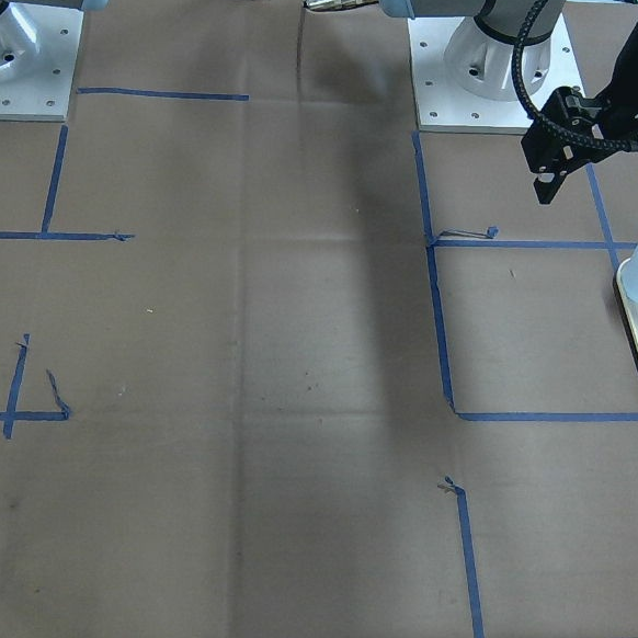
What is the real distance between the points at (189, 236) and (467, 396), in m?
0.397
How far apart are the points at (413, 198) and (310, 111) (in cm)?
20.3
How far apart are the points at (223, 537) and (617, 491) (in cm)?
43.1
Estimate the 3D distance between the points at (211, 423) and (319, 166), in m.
0.395
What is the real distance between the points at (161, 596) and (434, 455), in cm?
32.2
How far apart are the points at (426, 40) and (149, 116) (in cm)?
43.4
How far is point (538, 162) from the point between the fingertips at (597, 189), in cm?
9.0
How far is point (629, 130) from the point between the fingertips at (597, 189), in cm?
9.1
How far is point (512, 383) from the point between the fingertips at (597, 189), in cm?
35.1
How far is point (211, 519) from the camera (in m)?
0.796
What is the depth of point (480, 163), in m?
1.053
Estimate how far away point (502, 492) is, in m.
0.826
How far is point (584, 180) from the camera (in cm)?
104.9
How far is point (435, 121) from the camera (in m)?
1.076
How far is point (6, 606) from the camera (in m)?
0.744
